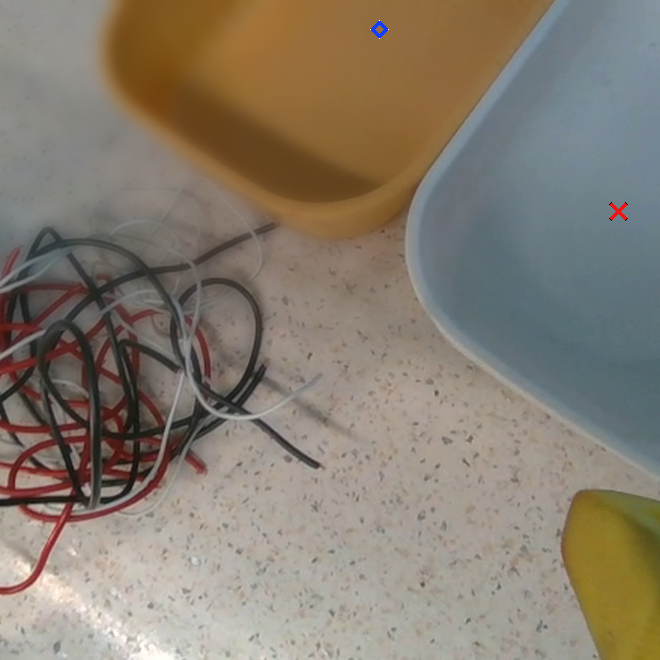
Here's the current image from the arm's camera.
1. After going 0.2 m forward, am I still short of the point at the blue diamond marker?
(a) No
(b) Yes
(b) Yes
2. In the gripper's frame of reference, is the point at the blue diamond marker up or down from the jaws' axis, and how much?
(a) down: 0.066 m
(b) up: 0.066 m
(b) up: 0.066 m
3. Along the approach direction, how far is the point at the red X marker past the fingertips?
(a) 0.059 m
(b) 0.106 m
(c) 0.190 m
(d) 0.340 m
(c) 0.190 m
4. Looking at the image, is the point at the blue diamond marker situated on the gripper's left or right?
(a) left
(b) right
(b) right
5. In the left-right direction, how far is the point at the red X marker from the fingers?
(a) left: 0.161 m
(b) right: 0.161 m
(b) right: 0.161 m
